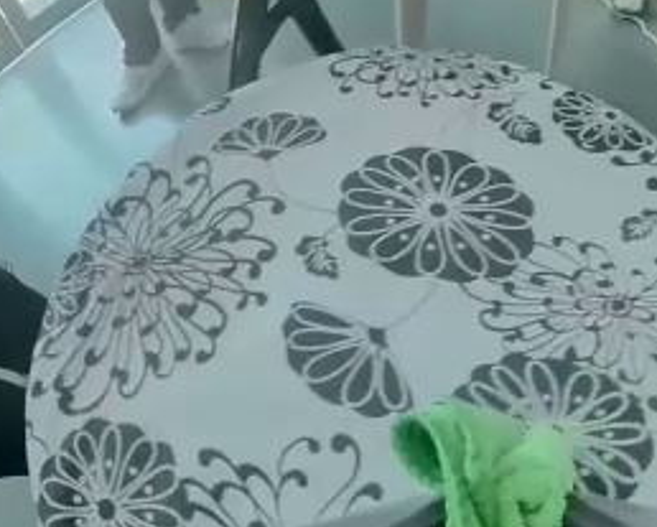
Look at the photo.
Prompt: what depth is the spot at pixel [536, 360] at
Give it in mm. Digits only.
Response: 146

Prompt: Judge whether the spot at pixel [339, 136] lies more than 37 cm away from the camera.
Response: No.

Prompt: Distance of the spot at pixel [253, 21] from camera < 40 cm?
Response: Yes.

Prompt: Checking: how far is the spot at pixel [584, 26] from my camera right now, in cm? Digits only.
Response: 96.1

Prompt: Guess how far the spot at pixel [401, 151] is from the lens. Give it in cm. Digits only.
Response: 22.7

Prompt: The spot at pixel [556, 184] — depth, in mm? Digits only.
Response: 186

